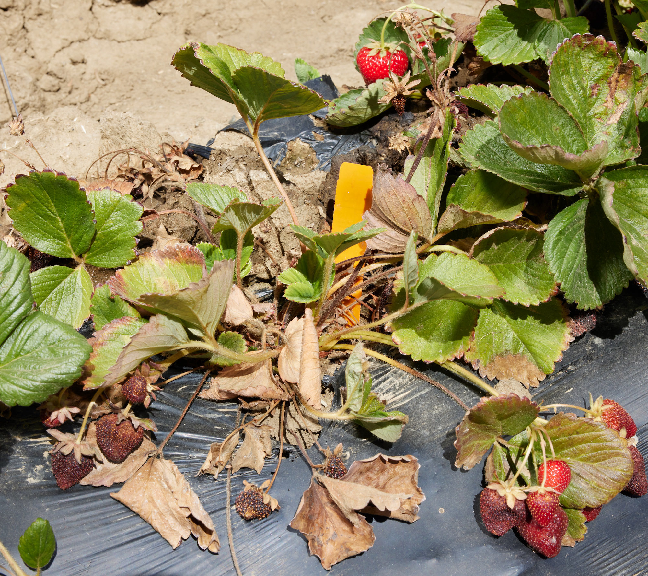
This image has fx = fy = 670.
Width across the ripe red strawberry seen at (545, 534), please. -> 2.4 centimetres
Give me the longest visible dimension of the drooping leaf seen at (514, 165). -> 7.3 centimetres
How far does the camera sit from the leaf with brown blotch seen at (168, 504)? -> 35.8 centimetres
